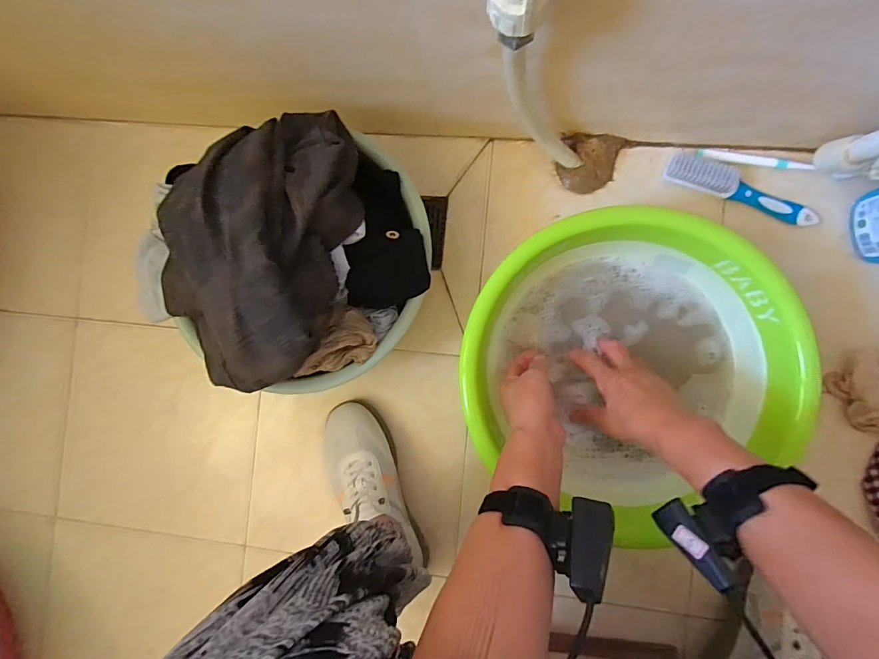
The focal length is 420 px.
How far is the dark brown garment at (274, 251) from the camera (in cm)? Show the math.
Edge pixels: (269, 119), (267, 388)
True size: about 26.2 cm
Size in pixels = sqrt((269 - 267)^2 + (388 - 119)^2) = 269 px
Depth = focal length * true size / size in pixels = 420 * 26.2 / 269 = 40.9 cm
